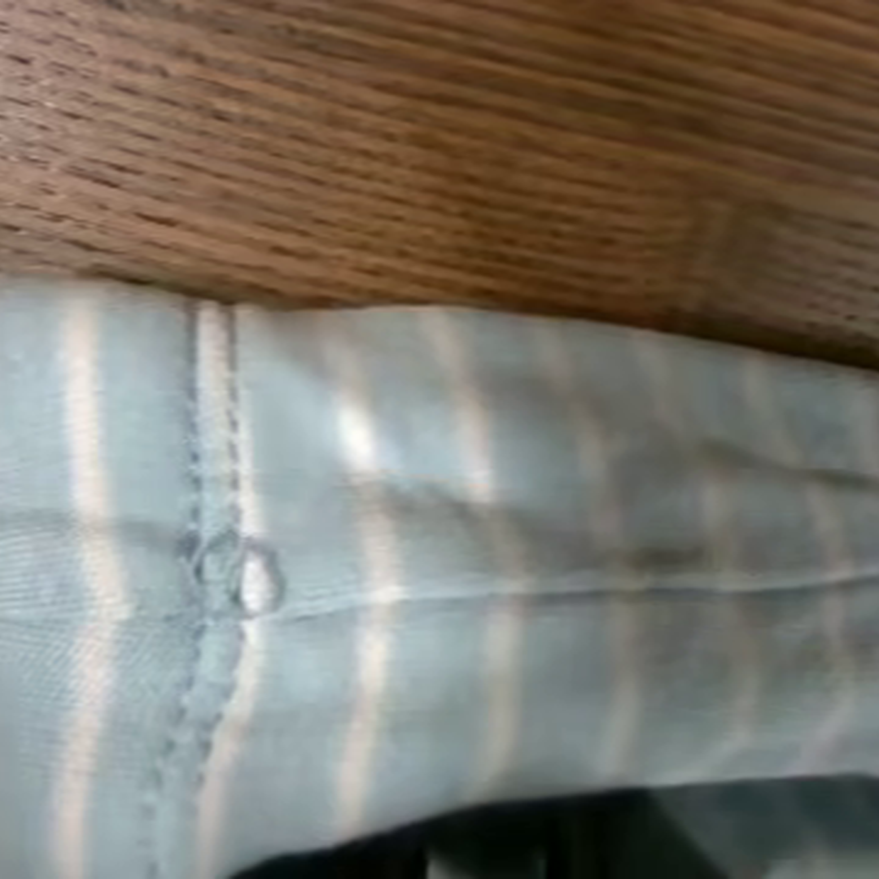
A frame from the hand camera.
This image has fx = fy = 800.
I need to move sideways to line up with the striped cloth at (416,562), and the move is 0.6 cm left.
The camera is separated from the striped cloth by 7.5 cm.
